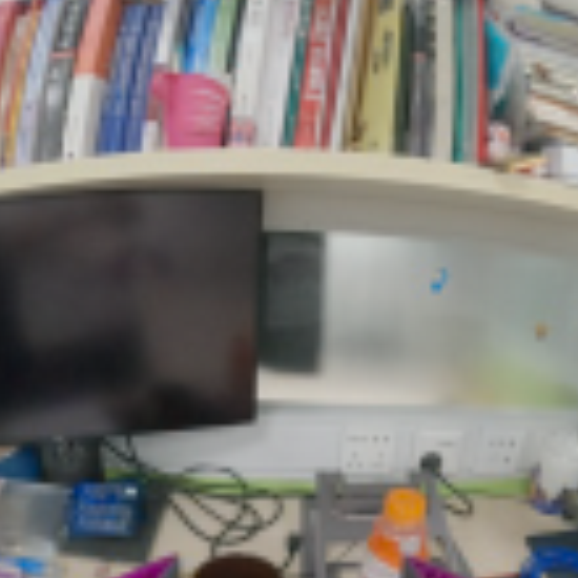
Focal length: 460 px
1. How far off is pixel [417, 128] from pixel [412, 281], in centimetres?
27
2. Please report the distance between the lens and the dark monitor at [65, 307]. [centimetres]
52
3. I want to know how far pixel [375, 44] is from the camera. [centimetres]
44
